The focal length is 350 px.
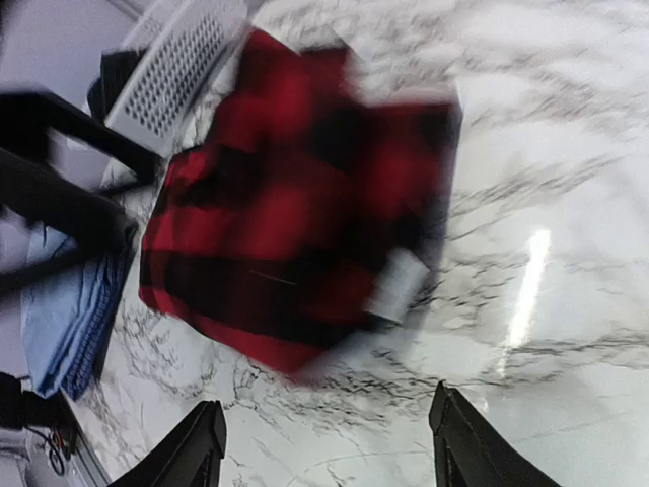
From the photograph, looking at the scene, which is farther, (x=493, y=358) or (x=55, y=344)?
(x=55, y=344)

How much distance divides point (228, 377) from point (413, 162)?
0.206m

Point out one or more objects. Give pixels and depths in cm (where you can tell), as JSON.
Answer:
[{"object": "flannel", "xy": [294, 224]}, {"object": "blue shirt", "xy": [65, 315], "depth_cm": 35.5}, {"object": "basket", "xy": [184, 61], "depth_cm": 40.0}]

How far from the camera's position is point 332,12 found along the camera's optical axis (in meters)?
0.348

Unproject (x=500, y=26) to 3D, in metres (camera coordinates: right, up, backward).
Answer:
(0.150, 0.174, -0.220)

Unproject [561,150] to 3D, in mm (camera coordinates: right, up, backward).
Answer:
(149, 55, -172)

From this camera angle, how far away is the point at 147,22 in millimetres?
528

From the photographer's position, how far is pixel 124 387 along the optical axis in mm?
334

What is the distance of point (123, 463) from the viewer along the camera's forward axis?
0.980 feet

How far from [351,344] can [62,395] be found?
52.5 centimetres

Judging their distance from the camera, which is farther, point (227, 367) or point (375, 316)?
point (227, 367)

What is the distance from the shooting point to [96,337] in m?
0.365

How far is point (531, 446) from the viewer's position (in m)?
0.133

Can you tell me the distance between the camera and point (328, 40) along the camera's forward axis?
33.1 cm

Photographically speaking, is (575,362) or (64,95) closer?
(575,362)

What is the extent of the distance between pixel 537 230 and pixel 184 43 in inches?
17.69

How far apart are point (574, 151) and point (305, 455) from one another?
255 millimetres

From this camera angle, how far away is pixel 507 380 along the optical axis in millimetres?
153
